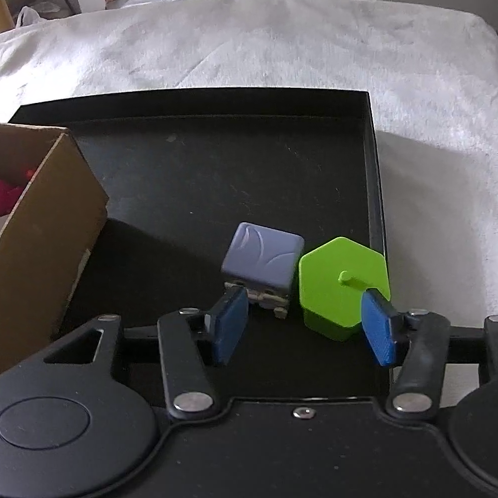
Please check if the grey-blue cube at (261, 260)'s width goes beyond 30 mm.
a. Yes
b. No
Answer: a
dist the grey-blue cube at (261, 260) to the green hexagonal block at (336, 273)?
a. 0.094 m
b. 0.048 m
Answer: b
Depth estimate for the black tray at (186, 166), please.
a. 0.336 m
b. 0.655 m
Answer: a
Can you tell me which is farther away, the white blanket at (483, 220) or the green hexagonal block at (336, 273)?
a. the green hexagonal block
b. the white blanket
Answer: b
